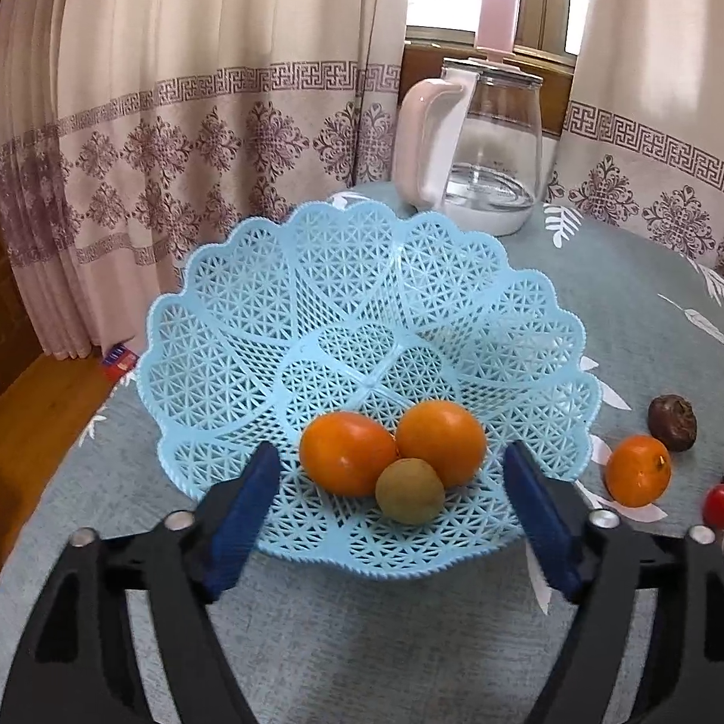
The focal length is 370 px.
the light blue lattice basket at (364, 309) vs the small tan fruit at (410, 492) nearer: The small tan fruit.
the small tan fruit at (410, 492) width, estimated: 26 millimeters.
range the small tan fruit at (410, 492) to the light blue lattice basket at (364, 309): 141 millimeters.
